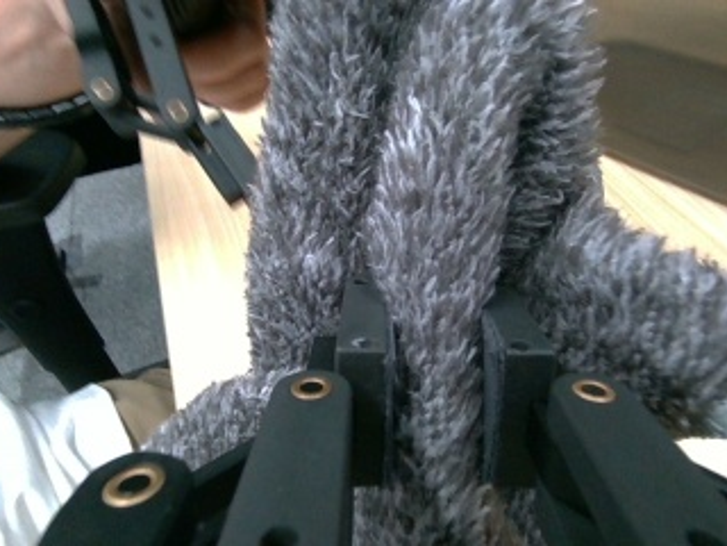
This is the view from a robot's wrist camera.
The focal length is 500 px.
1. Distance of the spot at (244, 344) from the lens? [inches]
10.6 inches or so.
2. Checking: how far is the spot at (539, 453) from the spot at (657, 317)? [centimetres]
Somewhere around 3.2 centimetres.
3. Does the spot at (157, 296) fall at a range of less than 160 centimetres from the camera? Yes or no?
Yes.
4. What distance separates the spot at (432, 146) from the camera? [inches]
Roughly 3.0 inches from the viewpoint.
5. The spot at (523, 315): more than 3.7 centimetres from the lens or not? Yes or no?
Yes.
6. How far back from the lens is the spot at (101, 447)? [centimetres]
The spot at (101, 447) sits about 33.3 centimetres away.
